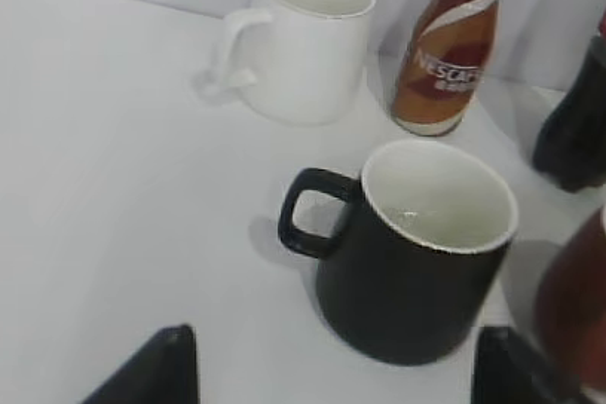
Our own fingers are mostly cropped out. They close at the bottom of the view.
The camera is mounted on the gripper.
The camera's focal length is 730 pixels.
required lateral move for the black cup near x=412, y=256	right
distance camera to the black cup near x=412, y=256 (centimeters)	33.0
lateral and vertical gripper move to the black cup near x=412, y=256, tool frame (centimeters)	right by 3.9; down by 7.4
